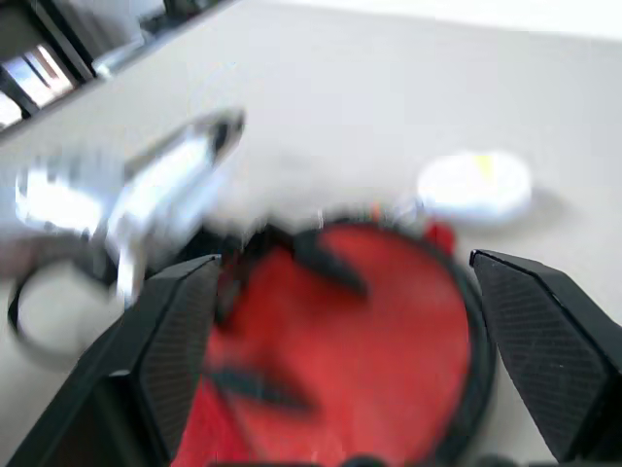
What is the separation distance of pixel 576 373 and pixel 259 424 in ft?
0.60

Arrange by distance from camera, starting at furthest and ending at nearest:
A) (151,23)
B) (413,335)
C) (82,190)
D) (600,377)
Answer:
(151,23) → (413,335) → (82,190) → (600,377)

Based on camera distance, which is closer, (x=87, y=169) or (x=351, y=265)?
(x=87, y=169)

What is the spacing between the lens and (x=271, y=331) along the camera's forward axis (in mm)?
245

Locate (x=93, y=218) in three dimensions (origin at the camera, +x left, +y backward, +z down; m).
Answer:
(0.090, -0.161, -0.006)

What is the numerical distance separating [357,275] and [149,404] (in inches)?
7.68

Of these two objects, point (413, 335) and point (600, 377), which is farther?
point (413, 335)

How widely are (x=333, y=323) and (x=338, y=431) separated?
6.2 centimetres

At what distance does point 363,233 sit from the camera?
27.2 cm

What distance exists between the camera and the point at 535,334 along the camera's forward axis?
0.251ft

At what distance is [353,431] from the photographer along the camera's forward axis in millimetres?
200

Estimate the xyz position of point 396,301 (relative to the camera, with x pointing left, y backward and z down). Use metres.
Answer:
(-0.056, -0.238, 0.042)

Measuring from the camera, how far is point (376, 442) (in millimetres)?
194

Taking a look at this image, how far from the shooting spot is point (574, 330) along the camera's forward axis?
0.07m

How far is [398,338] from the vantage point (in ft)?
0.73

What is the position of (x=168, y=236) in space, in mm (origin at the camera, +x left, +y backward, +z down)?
(62, -171, 1)

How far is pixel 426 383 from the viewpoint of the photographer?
0.20 m

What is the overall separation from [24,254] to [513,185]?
0.31 m

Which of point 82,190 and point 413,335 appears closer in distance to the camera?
point 82,190

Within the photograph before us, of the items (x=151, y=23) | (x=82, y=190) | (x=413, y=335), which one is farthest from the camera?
(x=151, y=23)

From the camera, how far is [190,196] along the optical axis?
0.573 ft

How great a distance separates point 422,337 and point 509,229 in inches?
4.08

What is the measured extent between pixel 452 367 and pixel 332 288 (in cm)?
8.6
